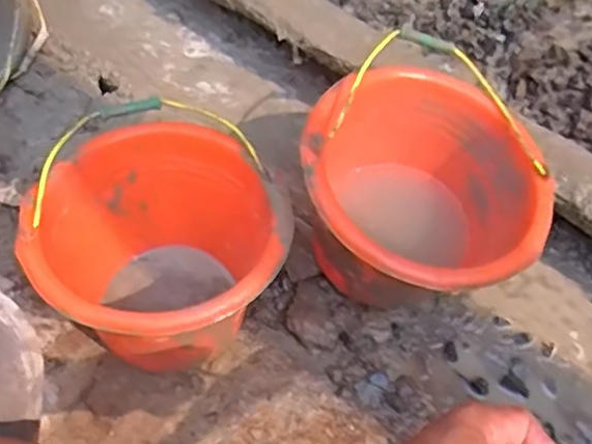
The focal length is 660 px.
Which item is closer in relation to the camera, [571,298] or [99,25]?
[571,298]

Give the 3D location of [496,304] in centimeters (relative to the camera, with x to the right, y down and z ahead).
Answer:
(25.7, 10.6, 86.3)

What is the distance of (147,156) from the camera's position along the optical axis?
2.641 feet

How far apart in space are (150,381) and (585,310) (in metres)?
0.554

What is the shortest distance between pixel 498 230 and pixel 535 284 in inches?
5.13

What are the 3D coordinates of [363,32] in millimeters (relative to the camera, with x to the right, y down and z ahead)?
(93, -261, 916)

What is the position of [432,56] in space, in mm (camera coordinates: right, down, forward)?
(225, -273, 1102)

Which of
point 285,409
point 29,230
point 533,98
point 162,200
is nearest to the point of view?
point 29,230

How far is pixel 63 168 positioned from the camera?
741 mm

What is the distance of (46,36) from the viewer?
1081 millimetres

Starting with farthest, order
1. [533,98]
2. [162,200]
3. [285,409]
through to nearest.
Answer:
[533,98]
[162,200]
[285,409]

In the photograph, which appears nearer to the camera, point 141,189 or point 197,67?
point 141,189

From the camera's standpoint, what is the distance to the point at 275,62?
3.499ft

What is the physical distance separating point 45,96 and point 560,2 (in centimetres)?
86.1

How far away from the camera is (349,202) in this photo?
88.6 cm

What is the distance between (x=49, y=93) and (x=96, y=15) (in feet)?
0.608

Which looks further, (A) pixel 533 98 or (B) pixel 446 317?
(A) pixel 533 98

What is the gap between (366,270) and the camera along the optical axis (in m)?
0.766

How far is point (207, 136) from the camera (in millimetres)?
817

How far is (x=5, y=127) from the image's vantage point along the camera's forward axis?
1014 mm

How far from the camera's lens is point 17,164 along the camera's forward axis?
0.999 m

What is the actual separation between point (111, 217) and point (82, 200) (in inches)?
2.65

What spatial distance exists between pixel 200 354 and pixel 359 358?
204 millimetres
